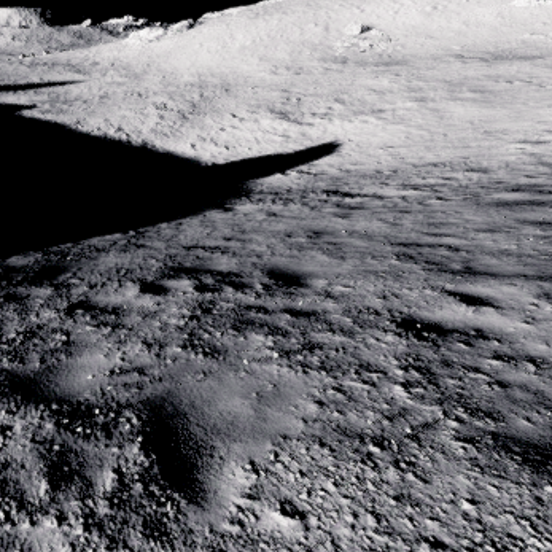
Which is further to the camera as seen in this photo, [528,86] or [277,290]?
[528,86]

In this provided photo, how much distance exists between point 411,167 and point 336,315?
19.2 m

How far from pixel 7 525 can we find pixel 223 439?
1.44 meters

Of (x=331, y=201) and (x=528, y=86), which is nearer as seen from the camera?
(x=331, y=201)

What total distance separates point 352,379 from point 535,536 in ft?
5.84

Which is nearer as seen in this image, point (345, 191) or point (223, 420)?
point (223, 420)

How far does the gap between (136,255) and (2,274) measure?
2501mm

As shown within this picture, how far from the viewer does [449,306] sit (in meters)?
6.12

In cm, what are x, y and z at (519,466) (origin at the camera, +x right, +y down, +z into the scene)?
(145, 115, 342)

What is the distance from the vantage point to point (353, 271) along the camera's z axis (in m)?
7.69

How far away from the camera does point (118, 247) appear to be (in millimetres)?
10897

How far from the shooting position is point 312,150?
32.4 m

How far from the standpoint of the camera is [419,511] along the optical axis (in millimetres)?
3055

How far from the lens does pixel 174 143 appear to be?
36.6 m

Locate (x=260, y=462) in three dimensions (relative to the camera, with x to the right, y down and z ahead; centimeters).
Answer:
(-12, 120, 340)

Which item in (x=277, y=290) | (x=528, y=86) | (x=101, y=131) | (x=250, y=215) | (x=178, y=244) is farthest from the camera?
(x=101, y=131)

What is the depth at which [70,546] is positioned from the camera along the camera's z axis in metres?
2.78

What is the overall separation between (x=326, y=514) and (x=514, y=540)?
3.08 feet

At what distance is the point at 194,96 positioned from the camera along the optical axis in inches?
1948

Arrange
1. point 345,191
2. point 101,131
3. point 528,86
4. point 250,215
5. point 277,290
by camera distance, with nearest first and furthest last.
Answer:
point 277,290
point 250,215
point 345,191
point 528,86
point 101,131

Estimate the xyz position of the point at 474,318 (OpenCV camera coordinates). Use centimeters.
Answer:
(205, 43, 575)

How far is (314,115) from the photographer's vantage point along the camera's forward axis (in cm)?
3982

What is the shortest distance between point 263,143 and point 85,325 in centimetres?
3086
